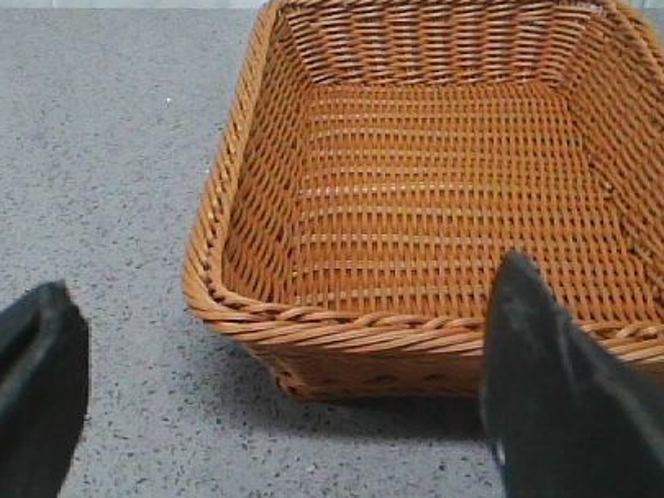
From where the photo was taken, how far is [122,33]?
654 millimetres

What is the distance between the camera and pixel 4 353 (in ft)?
0.291

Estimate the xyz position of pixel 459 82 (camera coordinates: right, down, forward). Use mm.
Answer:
(89, -115, 551)

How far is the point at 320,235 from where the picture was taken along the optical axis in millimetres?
417

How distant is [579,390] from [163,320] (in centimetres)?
30.7

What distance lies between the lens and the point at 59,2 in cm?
69.3

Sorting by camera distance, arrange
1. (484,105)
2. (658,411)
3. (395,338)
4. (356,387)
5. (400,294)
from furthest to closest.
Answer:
(484,105), (400,294), (356,387), (395,338), (658,411)

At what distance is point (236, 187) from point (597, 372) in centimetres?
27.7

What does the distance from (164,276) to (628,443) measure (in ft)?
1.119

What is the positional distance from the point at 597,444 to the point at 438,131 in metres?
0.425

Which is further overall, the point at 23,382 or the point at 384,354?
the point at 384,354

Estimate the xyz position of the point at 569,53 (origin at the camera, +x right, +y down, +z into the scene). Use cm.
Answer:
(15.9, -13.1, 53.4)

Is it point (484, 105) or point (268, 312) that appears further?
point (484, 105)

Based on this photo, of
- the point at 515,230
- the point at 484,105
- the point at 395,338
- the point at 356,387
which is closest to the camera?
the point at 395,338

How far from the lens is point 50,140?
512 millimetres

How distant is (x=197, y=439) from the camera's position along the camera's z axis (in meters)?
0.326

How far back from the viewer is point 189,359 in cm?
36.0

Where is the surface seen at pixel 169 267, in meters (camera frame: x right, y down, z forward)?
(-0.082, 0.010, 0.409)

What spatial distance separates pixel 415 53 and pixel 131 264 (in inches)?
9.94

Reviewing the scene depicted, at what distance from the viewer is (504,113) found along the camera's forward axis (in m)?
0.518

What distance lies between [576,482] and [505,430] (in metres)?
0.017

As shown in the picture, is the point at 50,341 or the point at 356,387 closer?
the point at 50,341

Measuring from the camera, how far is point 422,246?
41.1 centimetres
